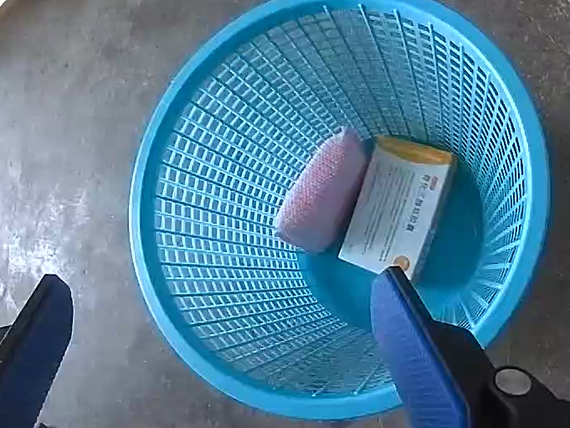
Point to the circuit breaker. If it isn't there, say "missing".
missing
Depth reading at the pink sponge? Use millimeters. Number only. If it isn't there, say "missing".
424
